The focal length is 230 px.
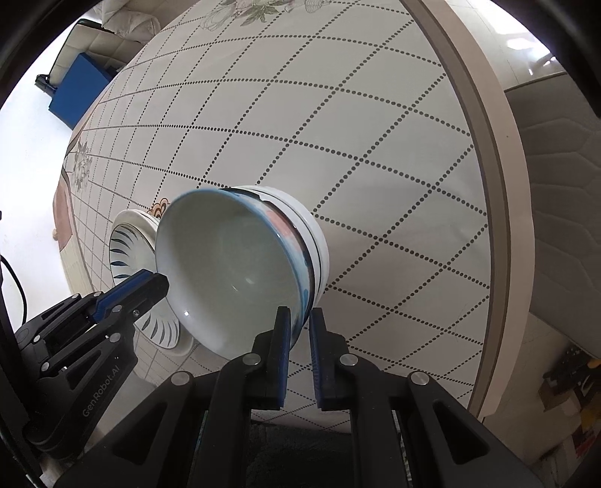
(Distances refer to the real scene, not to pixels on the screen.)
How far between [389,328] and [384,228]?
97 mm

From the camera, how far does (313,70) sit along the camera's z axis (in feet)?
0.514

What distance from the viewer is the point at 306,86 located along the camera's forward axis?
0.164 meters

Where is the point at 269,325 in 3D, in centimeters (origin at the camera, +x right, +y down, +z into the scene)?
(-2.1, 5.1, 16.2)

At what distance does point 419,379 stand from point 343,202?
15.2cm

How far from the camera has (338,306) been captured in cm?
21.5

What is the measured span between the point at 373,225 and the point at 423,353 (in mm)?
143

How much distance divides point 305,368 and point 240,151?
0.249 metres

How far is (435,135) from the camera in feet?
0.470

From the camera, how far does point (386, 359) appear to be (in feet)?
0.700

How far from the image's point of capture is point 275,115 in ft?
0.593

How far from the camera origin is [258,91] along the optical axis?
0.178 metres

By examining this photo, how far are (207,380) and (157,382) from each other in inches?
22.32

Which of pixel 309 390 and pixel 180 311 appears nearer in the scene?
pixel 180 311

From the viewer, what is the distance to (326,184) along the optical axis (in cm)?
18.6

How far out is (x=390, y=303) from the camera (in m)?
0.196

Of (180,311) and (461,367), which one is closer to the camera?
(180,311)

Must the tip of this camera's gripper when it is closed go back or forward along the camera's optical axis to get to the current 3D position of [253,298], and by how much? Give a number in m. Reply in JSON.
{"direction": "forward", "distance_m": 0.038}

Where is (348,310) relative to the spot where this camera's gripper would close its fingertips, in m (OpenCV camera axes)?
(0.046, 0.016, 0.083)

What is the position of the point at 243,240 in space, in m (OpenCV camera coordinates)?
(-0.039, -0.010, 0.161)

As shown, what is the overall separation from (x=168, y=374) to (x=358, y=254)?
0.467 m

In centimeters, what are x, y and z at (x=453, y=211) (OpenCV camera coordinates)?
(12.6, -3.6, 15.6)

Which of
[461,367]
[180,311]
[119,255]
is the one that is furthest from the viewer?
[119,255]

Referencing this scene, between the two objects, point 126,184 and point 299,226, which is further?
point 126,184

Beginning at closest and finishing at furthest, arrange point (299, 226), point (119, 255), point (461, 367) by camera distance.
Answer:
1. point (299, 226)
2. point (461, 367)
3. point (119, 255)

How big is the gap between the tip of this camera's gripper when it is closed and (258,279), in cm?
5.1

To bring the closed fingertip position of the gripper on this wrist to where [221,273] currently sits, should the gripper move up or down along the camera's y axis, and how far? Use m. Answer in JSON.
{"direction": "up", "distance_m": 0.022}
